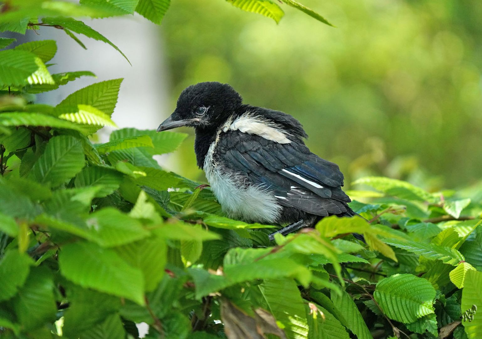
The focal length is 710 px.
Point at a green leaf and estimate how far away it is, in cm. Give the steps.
Location: (80, 29)
Endpoints: (44, 18), (129, 61)
Size in the image = √((129 - 44)² + (61 - 18)²) = 95 px
Actual size ≈ 6.9 cm
Distance from the camera = focal length · actual size / size in the image = 710 · 6.9 / 95 = 51.6 cm
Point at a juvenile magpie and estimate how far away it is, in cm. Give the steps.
Location: (258, 160)
Endpoints: (178, 98), (353, 215)
Size in the image = √((353 - 178)² + (215 - 98)²) = 211 px
Actual size ≈ 21.3 cm
Distance from the camera = focal length · actual size / size in the image = 710 · 21.3 / 211 = 71.7 cm
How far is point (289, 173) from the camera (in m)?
0.698
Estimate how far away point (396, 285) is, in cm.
51.6
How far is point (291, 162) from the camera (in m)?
0.700
